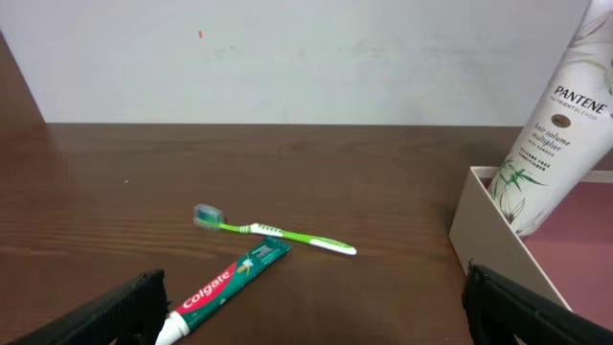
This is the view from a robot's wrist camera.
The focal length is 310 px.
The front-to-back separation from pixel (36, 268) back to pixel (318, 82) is 262 millimeters.
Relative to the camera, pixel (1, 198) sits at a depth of 416 millimeters.
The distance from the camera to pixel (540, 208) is 245 millimeters.
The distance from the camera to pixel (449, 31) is 519 millimeters.
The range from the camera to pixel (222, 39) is 542 millimeters.
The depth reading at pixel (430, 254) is 329 millimeters.
